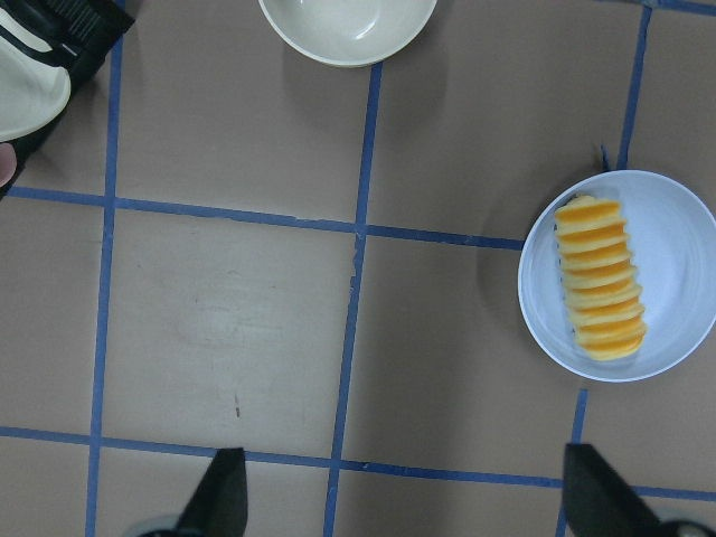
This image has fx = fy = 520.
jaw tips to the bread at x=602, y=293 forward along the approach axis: 0.31 m.
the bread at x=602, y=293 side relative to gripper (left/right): Right.
